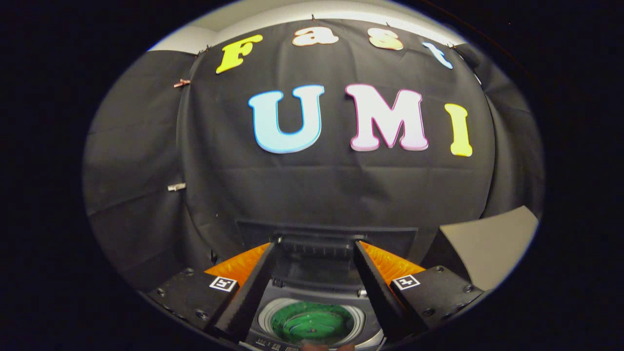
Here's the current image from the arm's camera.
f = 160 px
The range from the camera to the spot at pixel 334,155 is 23.8 inches.
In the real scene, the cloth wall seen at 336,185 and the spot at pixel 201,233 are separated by 33.9 inches, point to point.
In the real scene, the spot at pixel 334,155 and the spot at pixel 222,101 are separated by 24.9 inches, point to point.
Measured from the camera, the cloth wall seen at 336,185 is 24.8 inches away.
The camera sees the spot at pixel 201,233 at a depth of 29.1 inches.
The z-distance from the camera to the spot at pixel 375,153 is 23.1 inches.
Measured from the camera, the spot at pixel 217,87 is 22.6 inches away.
